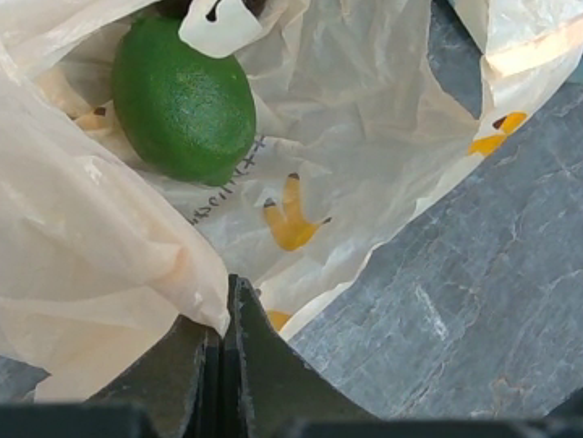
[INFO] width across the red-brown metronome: Not in the image.
